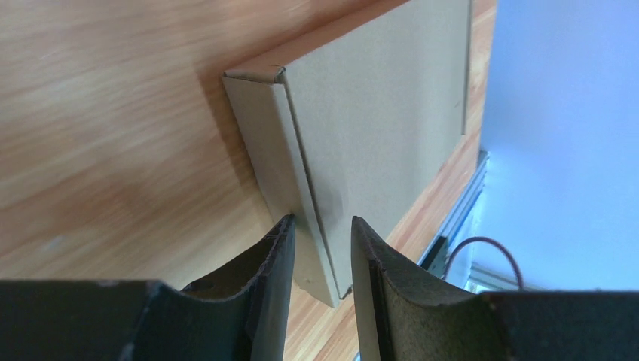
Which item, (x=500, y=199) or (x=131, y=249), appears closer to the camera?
(x=131, y=249)

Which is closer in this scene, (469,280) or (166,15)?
(166,15)

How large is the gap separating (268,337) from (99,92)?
8.4 centimetres

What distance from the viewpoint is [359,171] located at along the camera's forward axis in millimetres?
165

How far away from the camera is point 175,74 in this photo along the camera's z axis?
110mm

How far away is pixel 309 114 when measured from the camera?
12.6 centimetres

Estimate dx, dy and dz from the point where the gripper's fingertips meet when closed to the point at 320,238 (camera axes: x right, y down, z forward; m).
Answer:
(-0.001, 0.008, 0.004)

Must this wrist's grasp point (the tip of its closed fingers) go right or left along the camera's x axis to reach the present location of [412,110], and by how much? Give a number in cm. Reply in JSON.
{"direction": "right", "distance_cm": 5.4}

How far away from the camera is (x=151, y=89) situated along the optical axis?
0.105 m

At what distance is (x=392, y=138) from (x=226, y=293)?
142mm

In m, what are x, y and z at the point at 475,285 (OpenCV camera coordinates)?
(0.330, 0.224, 0.710)

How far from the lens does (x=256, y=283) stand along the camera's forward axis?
0.073 metres

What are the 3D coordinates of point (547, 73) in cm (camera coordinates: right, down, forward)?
(30.4, -15.1, 44.0)

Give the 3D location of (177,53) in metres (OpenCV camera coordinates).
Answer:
(-0.050, -0.044, 0.109)

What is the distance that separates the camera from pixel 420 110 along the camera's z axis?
20.5cm

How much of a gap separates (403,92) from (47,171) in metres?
0.159

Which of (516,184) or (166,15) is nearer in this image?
(166,15)

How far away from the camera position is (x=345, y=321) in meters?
0.271

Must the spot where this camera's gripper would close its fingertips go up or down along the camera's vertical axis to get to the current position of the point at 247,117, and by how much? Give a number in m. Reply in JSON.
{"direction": "up", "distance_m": 0.043}

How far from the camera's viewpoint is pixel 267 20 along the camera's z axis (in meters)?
0.134

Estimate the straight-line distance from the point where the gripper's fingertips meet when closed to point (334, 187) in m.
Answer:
0.017

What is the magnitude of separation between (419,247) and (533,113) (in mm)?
285

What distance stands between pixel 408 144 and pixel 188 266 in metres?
0.141

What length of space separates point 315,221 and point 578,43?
0.455m

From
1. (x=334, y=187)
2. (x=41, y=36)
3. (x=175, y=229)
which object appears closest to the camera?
(x=41, y=36)

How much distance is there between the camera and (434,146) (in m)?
0.240

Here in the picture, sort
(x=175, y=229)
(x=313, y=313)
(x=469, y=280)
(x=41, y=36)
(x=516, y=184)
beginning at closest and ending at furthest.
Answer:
(x=41, y=36) → (x=175, y=229) → (x=313, y=313) → (x=516, y=184) → (x=469, y=280)
